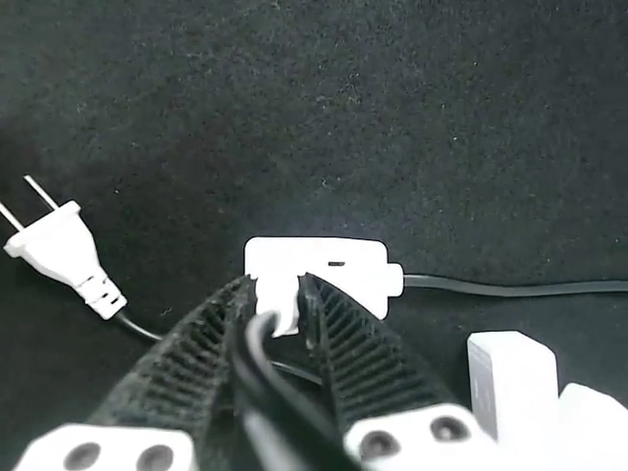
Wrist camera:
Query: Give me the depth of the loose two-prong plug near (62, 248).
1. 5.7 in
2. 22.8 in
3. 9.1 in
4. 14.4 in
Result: 1
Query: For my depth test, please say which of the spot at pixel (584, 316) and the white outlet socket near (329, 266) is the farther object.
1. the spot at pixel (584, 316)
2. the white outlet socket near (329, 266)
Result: 1
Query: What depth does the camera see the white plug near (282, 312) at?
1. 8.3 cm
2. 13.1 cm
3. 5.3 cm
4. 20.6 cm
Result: 2
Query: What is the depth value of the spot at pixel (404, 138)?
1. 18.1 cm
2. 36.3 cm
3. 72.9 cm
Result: 1
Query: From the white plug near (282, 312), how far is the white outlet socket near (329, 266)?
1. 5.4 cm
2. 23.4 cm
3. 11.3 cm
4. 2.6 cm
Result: 4
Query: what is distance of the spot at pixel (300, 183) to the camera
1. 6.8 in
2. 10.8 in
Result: 1
